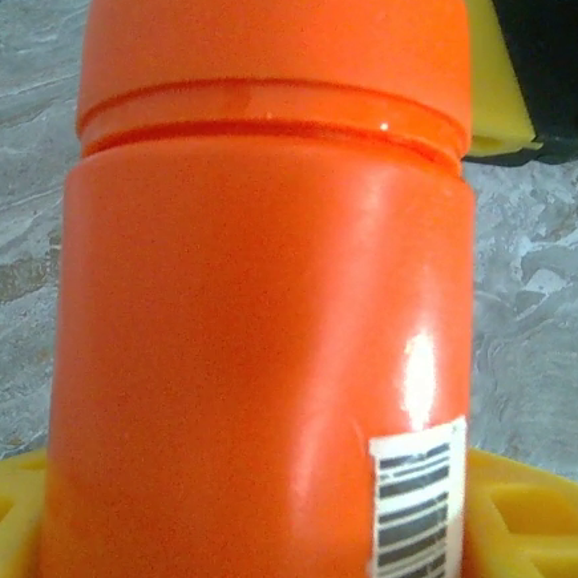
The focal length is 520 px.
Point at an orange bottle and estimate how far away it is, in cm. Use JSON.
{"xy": [262, 375], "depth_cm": 5.1}
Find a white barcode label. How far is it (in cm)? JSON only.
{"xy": [419, 501], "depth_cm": 5.5}
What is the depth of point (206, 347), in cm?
5.1
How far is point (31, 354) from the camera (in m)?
0.292
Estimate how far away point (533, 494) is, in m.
0.066
